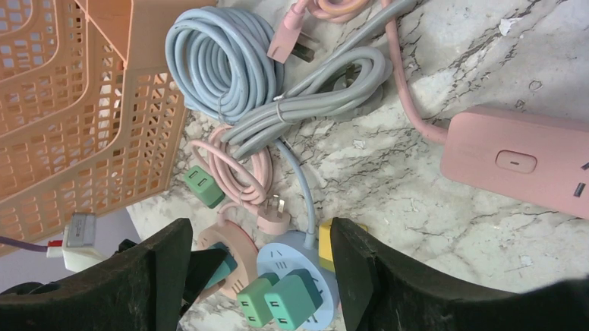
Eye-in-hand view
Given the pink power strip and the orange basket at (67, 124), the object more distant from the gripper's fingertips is the orange basket.
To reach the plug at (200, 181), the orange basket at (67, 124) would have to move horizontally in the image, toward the right.
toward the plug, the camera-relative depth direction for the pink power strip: farther
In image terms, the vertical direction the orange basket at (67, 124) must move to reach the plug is down.
